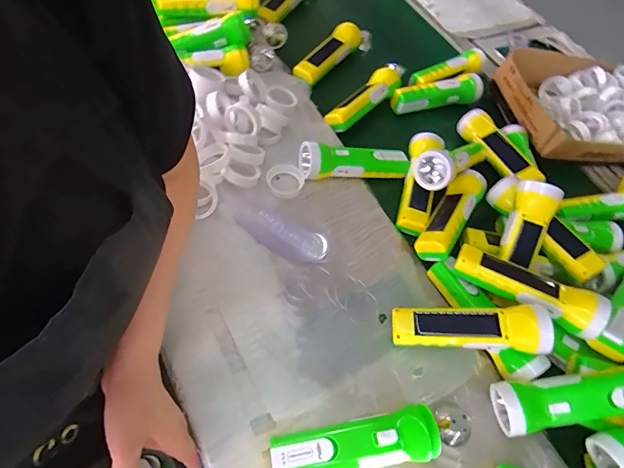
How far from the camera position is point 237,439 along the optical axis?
384mm

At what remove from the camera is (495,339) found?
409 millimetres

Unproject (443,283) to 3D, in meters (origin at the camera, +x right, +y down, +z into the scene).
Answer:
(0.167, 0.063, 0.488)

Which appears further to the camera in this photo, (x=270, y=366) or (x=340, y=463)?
(x=270, y=366)

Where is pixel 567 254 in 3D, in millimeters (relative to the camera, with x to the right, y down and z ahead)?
(317, 26, 476)

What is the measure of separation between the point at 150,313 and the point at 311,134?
354 mm

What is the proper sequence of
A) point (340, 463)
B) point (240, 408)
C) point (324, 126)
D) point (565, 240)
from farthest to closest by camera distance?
point (324, 126) > point (565, 240) > point (240, 408) > point (340, 463)

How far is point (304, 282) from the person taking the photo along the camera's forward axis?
0.473 meters

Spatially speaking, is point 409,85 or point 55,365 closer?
point 55,365

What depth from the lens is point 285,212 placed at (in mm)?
518

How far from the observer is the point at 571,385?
0.385 m

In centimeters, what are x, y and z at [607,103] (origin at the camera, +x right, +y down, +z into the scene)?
(49.4, -21.8, 64.3)

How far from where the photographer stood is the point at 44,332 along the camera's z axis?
0.595 feet

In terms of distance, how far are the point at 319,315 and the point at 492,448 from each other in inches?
9.17

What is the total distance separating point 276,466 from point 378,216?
1.076 feet

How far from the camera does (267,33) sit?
0.622 meters

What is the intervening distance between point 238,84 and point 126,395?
426 millimetres

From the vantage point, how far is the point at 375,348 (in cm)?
45.3

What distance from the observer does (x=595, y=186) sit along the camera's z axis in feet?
2.111

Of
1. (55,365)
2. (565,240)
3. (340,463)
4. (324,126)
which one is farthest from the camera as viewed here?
(324,126)

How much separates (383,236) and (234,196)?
20.8 cm

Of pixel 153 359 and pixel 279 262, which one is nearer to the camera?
pixel 153 359

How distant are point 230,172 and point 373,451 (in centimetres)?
35.7
